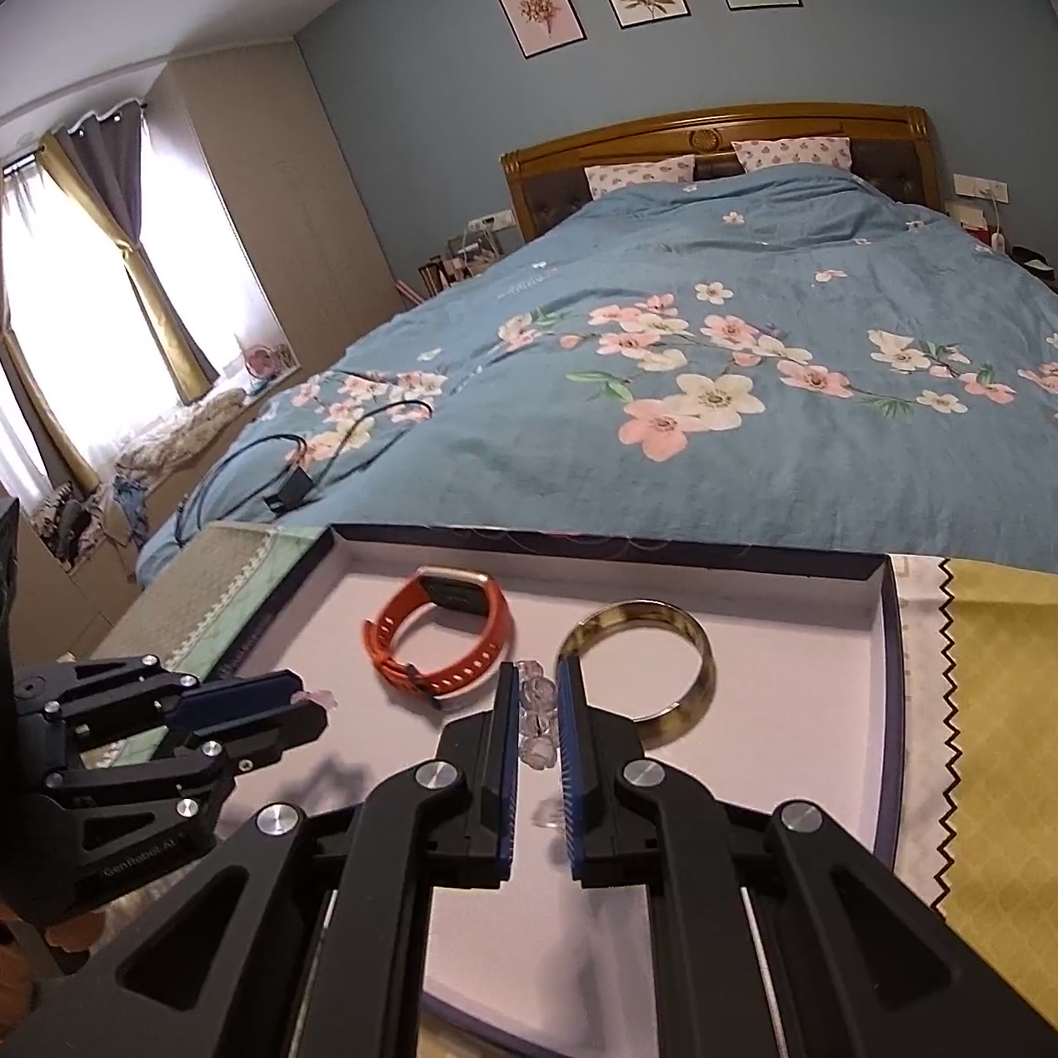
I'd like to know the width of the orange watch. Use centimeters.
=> 6.5 centimeters
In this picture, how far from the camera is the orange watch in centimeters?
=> 23.2 centimeters
